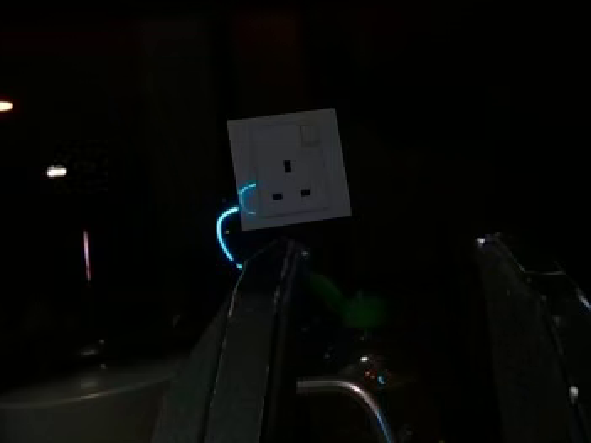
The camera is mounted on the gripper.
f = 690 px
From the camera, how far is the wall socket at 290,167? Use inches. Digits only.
20.4
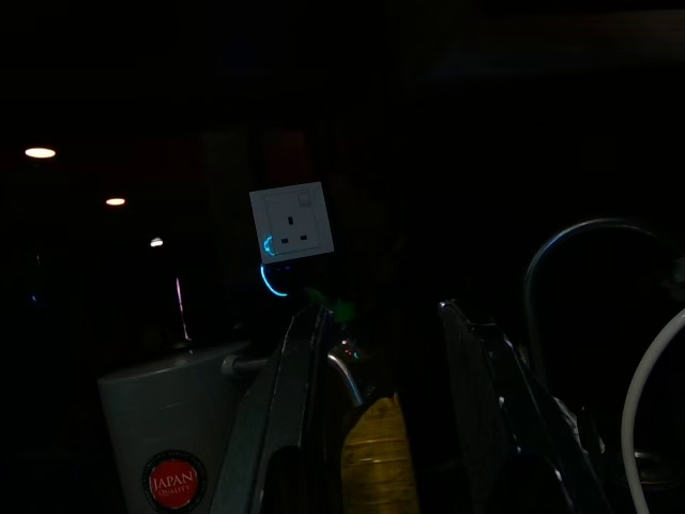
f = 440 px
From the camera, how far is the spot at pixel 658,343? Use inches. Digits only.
15.3
